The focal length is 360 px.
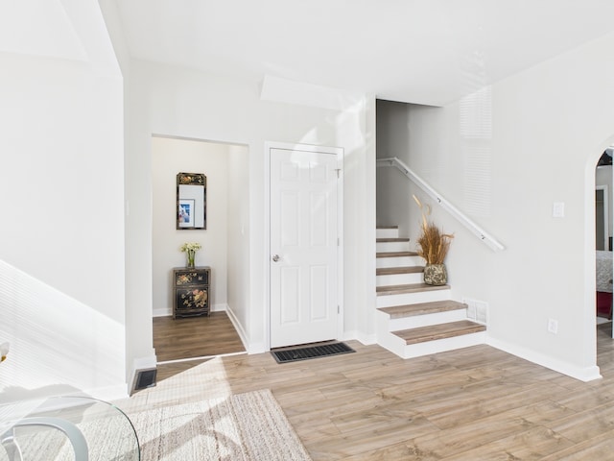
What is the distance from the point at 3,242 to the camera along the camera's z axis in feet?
7.48

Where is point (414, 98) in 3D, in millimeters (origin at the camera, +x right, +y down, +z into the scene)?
(1169, -1429, 3857)

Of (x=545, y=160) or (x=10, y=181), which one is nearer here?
(x=10, y=181)

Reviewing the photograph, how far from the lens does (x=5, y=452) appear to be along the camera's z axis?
107cm

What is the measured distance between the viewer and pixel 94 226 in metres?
2.46

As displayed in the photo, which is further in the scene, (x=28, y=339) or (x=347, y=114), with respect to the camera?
(x=347, y=114)

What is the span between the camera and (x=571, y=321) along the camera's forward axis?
2887mm

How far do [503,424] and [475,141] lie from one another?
2671mm

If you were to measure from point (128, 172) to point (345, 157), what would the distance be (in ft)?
6.87

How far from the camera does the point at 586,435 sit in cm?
207

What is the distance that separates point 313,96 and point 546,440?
321 cm

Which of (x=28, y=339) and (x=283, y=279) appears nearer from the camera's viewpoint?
(x=28, y=339)

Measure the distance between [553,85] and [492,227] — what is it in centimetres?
132

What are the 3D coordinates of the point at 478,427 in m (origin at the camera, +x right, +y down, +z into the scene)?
(1.04, 1.19, 2.15)

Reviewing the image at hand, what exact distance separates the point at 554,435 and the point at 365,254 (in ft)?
6.80

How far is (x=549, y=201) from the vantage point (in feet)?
9.94

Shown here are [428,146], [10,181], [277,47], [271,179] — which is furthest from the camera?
[428,146]

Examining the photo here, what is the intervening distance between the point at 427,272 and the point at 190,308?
3.10 meters

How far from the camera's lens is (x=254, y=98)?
11.1 feet

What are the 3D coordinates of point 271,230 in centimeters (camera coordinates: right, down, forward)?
(-34, 0, 346)

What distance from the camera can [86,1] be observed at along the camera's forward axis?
1.71 m

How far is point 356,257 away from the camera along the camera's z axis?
381 cm

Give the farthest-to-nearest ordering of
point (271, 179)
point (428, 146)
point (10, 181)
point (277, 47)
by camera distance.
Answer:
point (428, 146) → point (271, 179) → point (277, 47) → point (10, 181)
